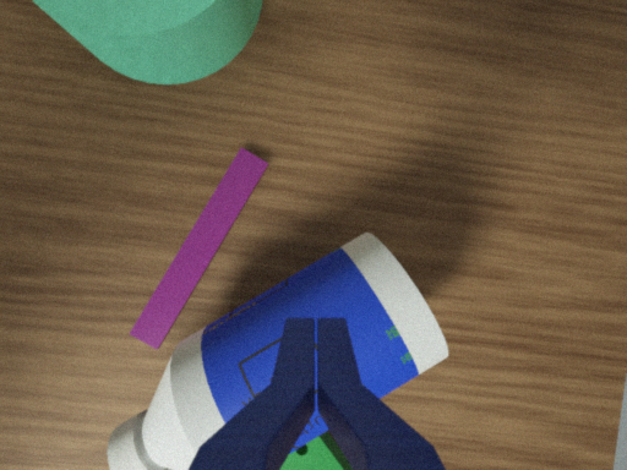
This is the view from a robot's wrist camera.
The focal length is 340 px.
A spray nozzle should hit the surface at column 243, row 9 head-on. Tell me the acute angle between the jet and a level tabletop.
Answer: 0°.
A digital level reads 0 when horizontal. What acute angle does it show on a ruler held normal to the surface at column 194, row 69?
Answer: 0°.
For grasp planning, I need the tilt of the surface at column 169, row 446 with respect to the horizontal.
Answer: 36°.
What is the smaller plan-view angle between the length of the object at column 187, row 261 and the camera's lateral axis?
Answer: 59°.
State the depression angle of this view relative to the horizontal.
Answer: 87°.
